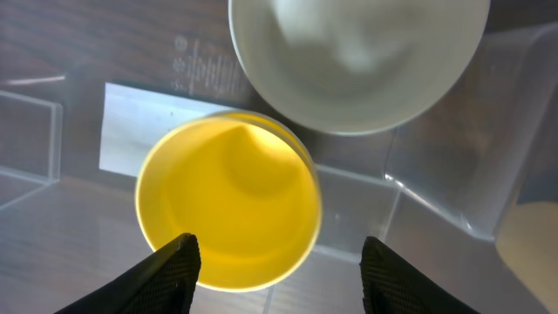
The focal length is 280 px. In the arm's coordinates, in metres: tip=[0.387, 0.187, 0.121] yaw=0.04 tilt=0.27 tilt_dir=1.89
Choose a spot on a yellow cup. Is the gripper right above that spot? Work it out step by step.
Yellow cup: at (227, 188)
Going straight down, the gripper lands at: (289, 176)
Offset right in the image ≈ -0.044 m
Offset up in the image ≈ -0.008 m
Image right, in the arm's axes = (cos(yaw), sin(yaw)) = (cos(0.04), sin(0.04)) = (0.999, 0.040)
Image up, in the arm's axes = (-sin(yaw), cos(yaw)) = (-0.040, 0.999)
Move = offset right × image right + offset up × image up = -0.044 × (0.999, 0.040) + (-0.008) × (-0.040, 0.999) = (-0.044, -0.010) m
Goal = tip + move = (0.387, 0.187) + (-0.044, -0.010) = (0.343, 0.177) m
Length of the move = √((-0.044)² + (-0.010)²) = 0.045 m
Lined up (within 0.02 m)? 0.045 ≥ 0.02, so no
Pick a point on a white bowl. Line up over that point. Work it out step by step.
White bowl: at (364, 107)
Going straight down, the gripper lands at: (289, 176)
Offset right in the image ≈ 0.045 m
Offset up in the image ≈ 0.050 m
Image right, in the arm's axes = (cos(yaw), sin(yaw)) = (cos(0.04), sin(0.04)) = (0.999, 0.040)
Image up, in the arm's axes = (-sin(yaw), cos(yaw)) = (-0.040, 0.999)
Move = offset right × image right + offset up × image up = 0.045 × (0.999, 0.040) + 0.050 × (-0.040, 0.999) = (0.043, 0.052) m
Goal = tip + move = (0.387, 0.187) + (0.043, 0.052) = (0.430, 0.239) m
Length of the move = √(0.043² + 0.052²) = 0.067 m
Already lined up (within 0.02 m)? 0.067 ≥ 0.02, so no
